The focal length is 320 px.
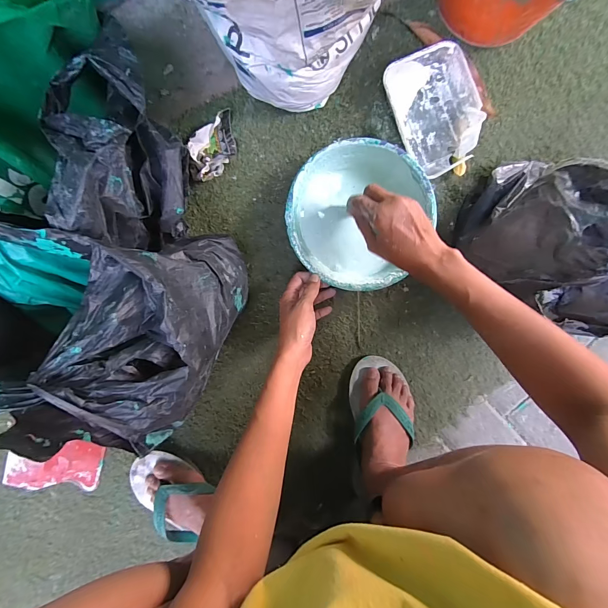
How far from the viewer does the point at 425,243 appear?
0.353m

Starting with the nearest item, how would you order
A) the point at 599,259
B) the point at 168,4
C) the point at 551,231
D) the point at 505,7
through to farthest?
the point at 599,259 → the point at 551,231 → the point at 505,7 → the point at 168,4

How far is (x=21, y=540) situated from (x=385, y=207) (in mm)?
773

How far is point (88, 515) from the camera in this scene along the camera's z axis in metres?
0.539

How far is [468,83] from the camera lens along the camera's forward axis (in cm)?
45.4

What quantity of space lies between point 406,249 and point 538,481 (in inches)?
9.40

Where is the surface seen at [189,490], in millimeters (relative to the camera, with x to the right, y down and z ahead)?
(-182, 296, 508)

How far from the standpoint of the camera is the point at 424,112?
1.589 feet

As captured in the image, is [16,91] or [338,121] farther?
[338,121]

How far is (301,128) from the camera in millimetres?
479

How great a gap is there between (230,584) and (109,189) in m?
0.382

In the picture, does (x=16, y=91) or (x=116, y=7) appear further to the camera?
(x=116, y=7)

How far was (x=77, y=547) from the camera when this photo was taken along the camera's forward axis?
1.786ft

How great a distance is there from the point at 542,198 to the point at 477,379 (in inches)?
11.75

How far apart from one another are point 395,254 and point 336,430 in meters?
0.333

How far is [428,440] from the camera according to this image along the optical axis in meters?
0.557

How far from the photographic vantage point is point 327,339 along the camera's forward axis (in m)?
0.520

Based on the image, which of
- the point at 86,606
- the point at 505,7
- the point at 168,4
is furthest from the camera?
the point at 168,4

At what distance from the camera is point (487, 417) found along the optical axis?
55.9cm

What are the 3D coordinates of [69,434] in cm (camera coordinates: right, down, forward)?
(-21.5, 11.9, 29.3)

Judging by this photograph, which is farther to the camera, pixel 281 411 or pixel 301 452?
pixel 301 452

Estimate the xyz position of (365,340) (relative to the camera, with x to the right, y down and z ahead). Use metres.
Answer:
(0.101, 0.060, 0.526)

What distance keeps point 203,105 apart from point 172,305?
1.147 ft
